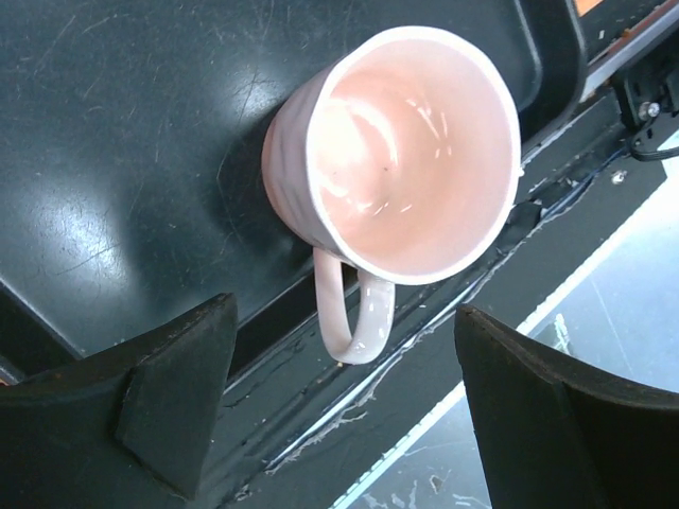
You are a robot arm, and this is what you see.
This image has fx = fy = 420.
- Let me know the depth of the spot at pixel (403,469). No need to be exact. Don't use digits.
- Twenty-eight centimetres.
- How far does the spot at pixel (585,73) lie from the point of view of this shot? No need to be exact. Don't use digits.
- Twenty-five centimetres.
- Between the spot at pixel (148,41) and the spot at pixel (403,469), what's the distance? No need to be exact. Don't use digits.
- Twenty-eight centimetres.
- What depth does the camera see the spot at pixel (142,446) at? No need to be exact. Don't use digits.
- Eight centimetres.
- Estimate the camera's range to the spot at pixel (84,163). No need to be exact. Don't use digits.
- Eighteen centimetres.
